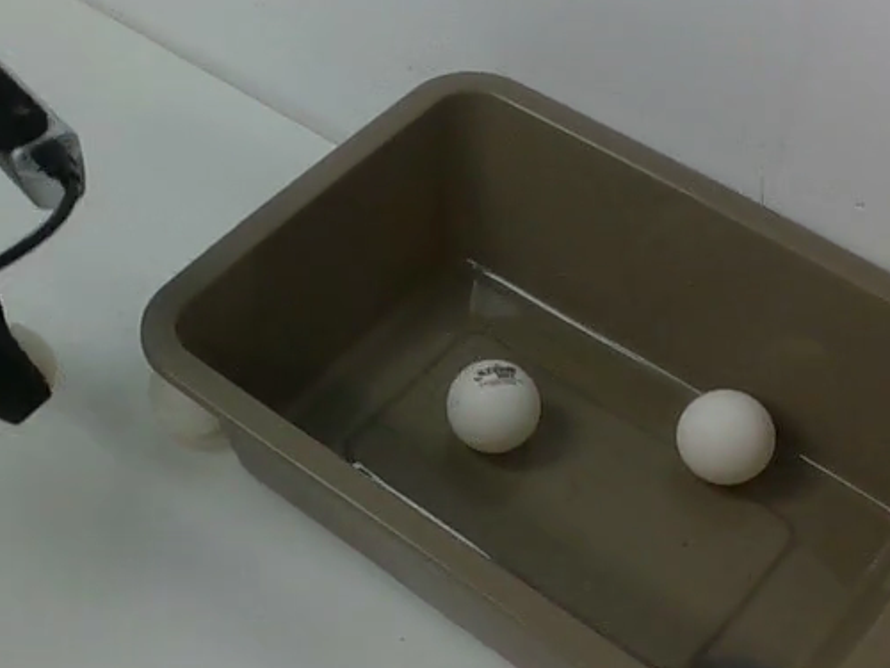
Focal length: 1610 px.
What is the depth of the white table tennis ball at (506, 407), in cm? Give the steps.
Real span: about 4.1 cm
Edge pixels: (445, 407), (540, 407)
Apparent span = 540 - 445 = 95 px
Distance = focal length * real span / apparent span = 1610 * 4.1 / 95 = 69.5 cm
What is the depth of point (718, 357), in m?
0.719
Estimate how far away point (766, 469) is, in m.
0.707
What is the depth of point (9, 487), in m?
0.708
